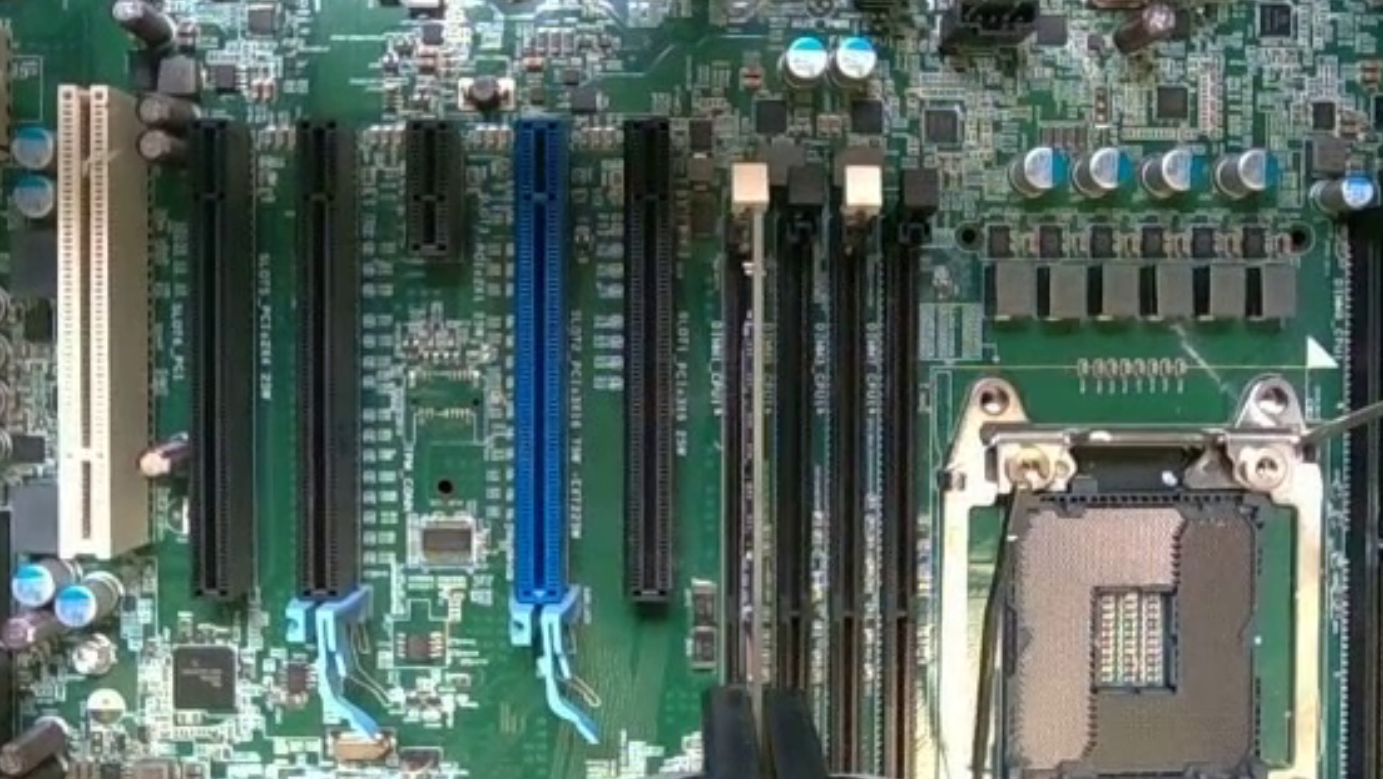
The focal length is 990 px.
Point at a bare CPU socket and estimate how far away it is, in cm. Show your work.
Location: (1131, 614)
Opposite edges: (1008, 639), (1254, 644)
Size in pixels = sqrt((1254 - 1008)**2 + (644 - 639)**2) = 246 px
True size ~ 4.9 cm
Depth = focal length * true size / size in pixels = 990 * 4.9 / 246 = 19.7 cm
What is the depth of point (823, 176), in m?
0.193
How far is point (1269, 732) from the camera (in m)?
0.195
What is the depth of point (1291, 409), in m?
0.195
